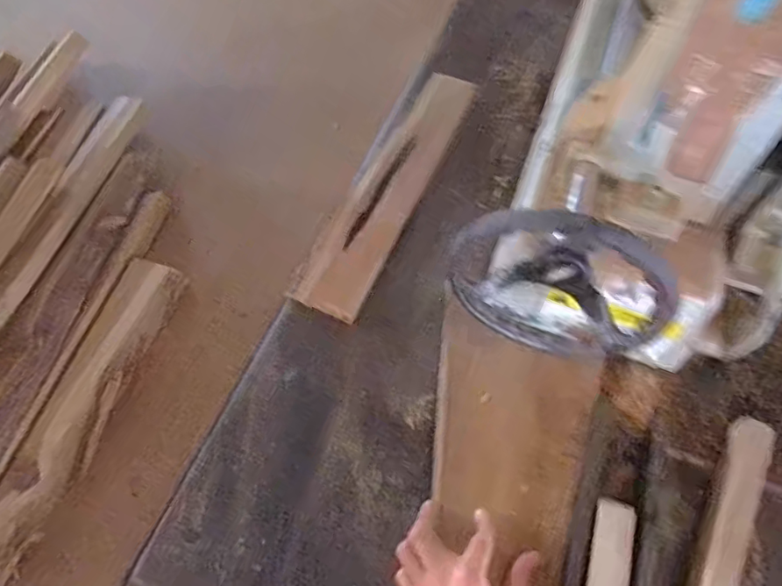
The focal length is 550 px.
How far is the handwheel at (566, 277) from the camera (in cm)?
49.2
